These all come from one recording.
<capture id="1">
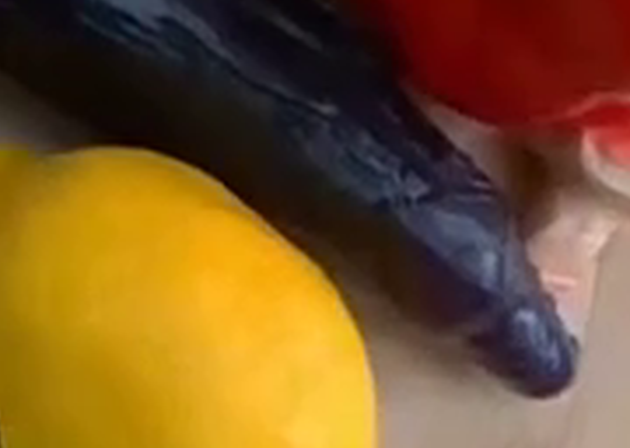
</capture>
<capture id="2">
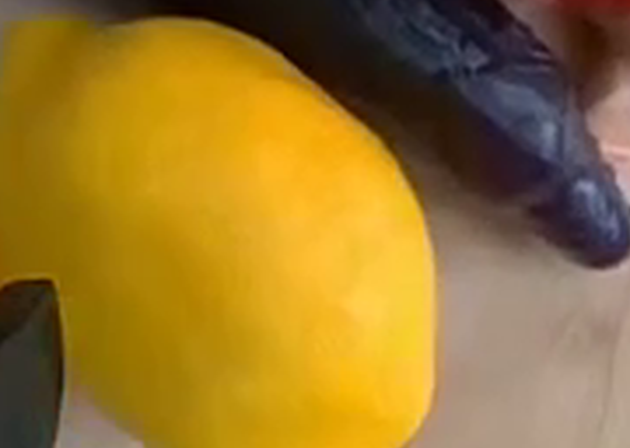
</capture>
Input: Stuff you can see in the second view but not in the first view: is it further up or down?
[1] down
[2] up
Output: 1
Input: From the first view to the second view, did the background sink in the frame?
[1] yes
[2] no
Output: 2
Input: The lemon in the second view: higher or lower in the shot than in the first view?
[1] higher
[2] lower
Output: 1
